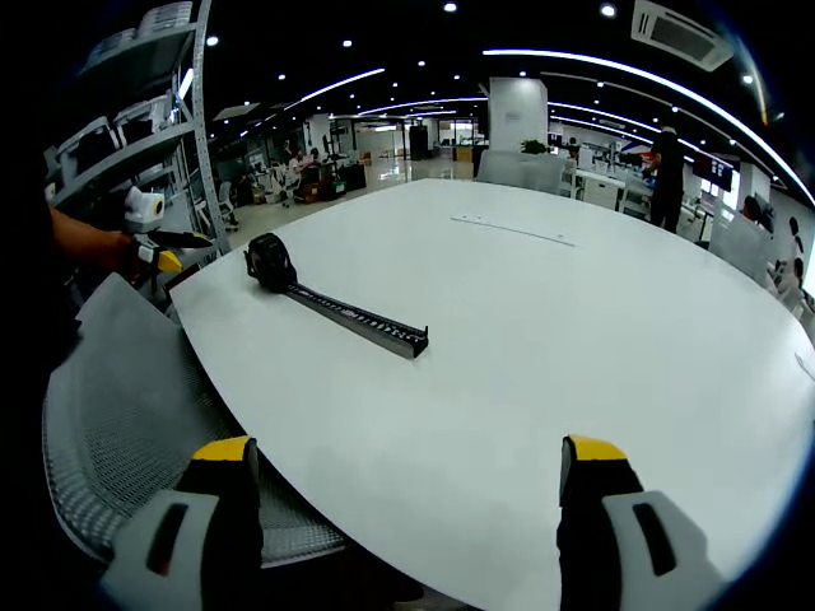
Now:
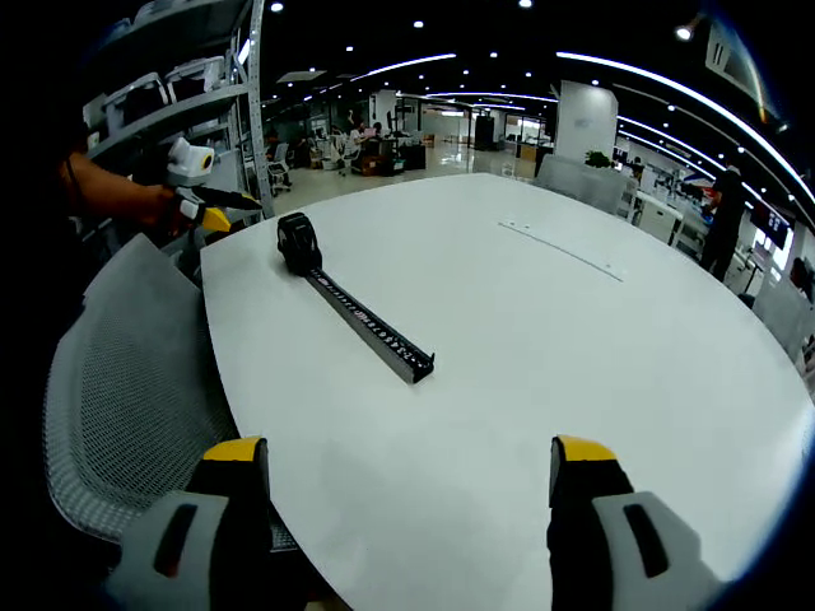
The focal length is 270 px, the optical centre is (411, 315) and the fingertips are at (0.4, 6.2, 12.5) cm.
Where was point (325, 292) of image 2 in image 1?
[307, 301]
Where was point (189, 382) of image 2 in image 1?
[186, 403]
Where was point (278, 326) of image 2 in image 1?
[267, 338]
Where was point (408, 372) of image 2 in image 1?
[406, 349]
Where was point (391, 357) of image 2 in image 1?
[386, 340]
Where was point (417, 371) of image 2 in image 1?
[416, 345]
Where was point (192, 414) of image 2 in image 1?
[196, 429]
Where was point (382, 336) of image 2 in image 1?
[374, 325]
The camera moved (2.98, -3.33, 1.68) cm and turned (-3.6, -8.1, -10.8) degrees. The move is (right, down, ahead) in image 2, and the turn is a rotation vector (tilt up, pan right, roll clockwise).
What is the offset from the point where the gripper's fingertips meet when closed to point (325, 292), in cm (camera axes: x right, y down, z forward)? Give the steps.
Same point in image 1: (307, 301)
Lens distortion: too large to triangulate
Depth by eye: about 34.0 cm
Right of the camera: about -11.3 cm
Down from the camera: about -3.0 cm
Offset = (right, down, depth) - fingertips = (-11.3, -3.0, 34.0) - (0.4, 6.2, 12.5) = (-11.7, -9.2, 21.5) cm
Would the fingertips close on that exact spot? no
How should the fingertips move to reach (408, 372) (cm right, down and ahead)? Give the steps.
Same point in image 1: (406, 349)
Lens distortion: small
With the camera's turn undone = (406, 349) rotated by (3.6, 8.1, 10.8) degrees = (439, 334)
Shift in y = 334 - 372 = -38 px
Pixels from centre = 334 - 315 = 19 px
Depth = (focal length * move down - pixels from centre * move ahead) / shift = (270 * (-3.33) - 19 * 1.68) / (-38) = (-899.1 - 31.92) / (-38) = -931.02 / (-38) = 24.5 cm
Right of the camera = (x - centre x) * depth / focal length = (408 - 411) * 24.5 / 270 = -0.3 cm
Down from the camera = (y - centre y) * depth / focal length = (372 - 315) * 24.5 / 270 = 5.2 cm
Offset = (right, down, depth) - fingertips = (-0.3, 5.2, 24.5) - (0.4, 6.2, 12.5) = (-0.7, -1.0, 12.0) cm
Would the fingertips close on that exact spot? no
